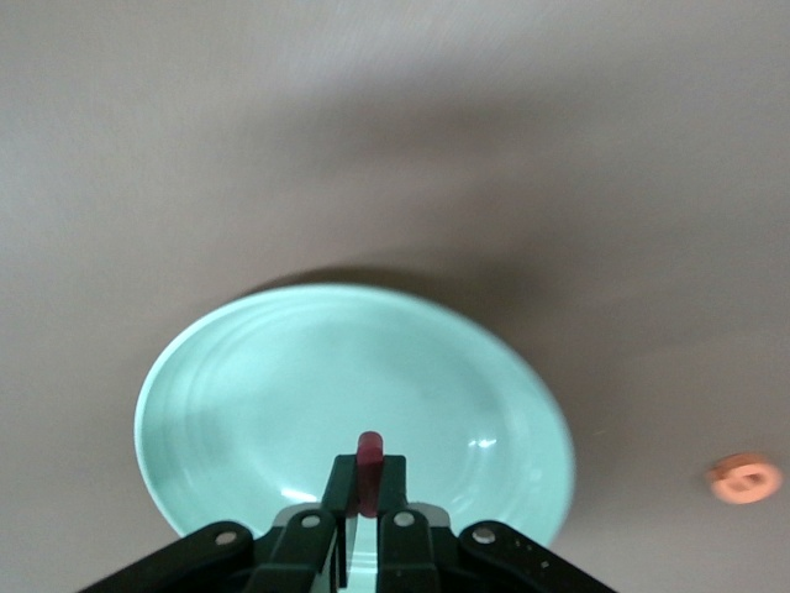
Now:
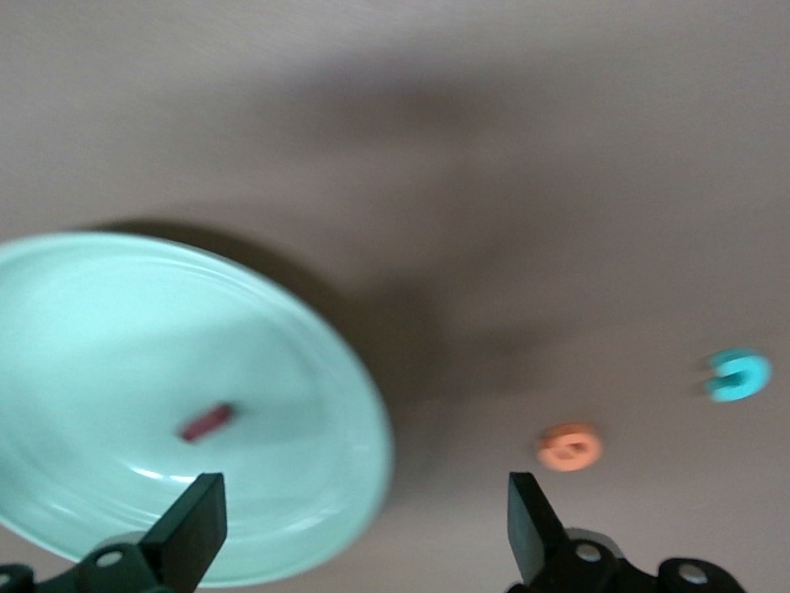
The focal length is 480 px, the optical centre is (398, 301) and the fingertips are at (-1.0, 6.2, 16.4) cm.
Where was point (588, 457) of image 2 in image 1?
[766, 489]
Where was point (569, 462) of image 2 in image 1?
[745, 494]
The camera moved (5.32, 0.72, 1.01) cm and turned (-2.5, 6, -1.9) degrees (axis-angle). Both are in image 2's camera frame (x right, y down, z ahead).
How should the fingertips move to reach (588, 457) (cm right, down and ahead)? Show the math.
Same point in image 1: (766, 489)
Lens distortion: small
With the camera's turn undone = (766, 489) rotated by (2.5, -6, 1.9) degrees = (682, 464)
Parallax in x = 682 - 588 = 94 px
Pixels from centre = 682 - 398 = 284 px
Depth = (focal length × move right - pixels from centre × move ahead) / parallax = (480 × 5.32 - 284 × 1.01) / 94 = (2553.6 - 286.84) / 94 = 2266.76 / 94 = 24.1 cm
Right of the camera = (x - centre x) × depth / focal length = (588 - 398) × 24.1 / 480 = 9.5 cm
Down from the camera = (y - centre y) × depth / focal length = (457 - 301) × 24.1 / 480 = 7.8 cm
Offset = (right, down, depth) - fingertips = (9.5, 7.8, 24.1) - (-1.0, 6.2, 16.4) = (10.5, 1.6, 7.7) cm
Is that point where the fingertips would close? no
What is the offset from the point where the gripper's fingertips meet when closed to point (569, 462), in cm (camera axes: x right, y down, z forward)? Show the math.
Same point in image 1: (745, 494)
Lens distortion: small
With the camera's turn undone = (745, 494) rotated by (2.5, -6, 1.9) degrees = (663, 468)
Parallax in x = 663 - 569 = 94 px
Pixels from centre = 663 - 398 = 265 px
Depth = (focal length × move right - pixels from centre × move ahead) / parallax = (480 × 5.32 - 265 × 1.01) / 94 = (2553.6 - 267.65) / 94 = 2285.95 / 94 = 24.3 cm
Right of the camera = (x - centre x) × depth / focal length = (569 - 398) × 24.3 / 480 = 8.7 cm
Down from the camera = (y - centre y) × depth / focal length = (462 - 301) × 24.3 / 480 = 8.2 cm
Offset = (right, down, depth) - fingertips = (8.7, 8.2, 24.3) - (-1.0, 6.2, 16.4) = (9.7, 2.0, 7.9) cm
Is that point where the fingertips would close? no
